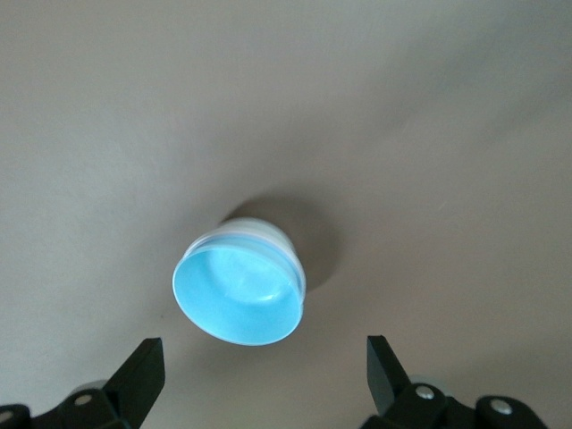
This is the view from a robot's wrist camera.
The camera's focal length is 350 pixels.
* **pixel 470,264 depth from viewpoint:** 34.1 cm
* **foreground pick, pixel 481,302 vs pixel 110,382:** Pixel 110,382
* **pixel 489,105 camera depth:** 27.7 cm
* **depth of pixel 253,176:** 32.2 cm
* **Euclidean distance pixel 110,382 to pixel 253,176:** 22.9 cm
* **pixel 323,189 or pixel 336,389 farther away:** Pixel 336,389
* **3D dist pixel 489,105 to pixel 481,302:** 20.1 cm
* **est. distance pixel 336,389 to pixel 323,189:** 26.5 cm
